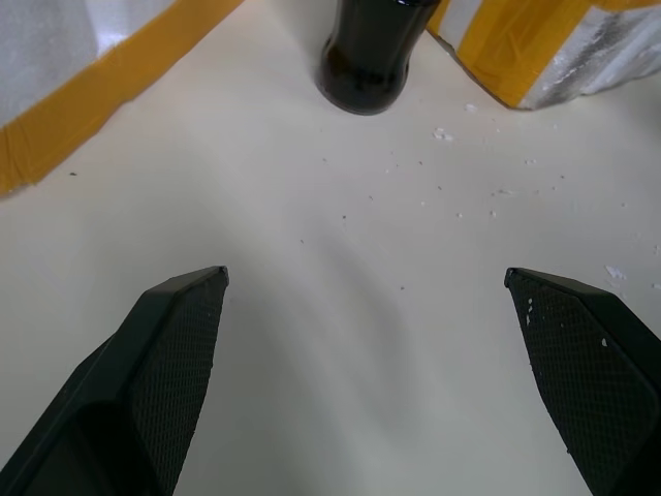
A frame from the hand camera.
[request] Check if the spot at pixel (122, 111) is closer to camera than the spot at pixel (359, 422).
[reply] no
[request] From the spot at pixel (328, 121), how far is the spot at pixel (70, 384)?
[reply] roughly 0.207m
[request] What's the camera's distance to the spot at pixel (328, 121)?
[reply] roughly 0.240m
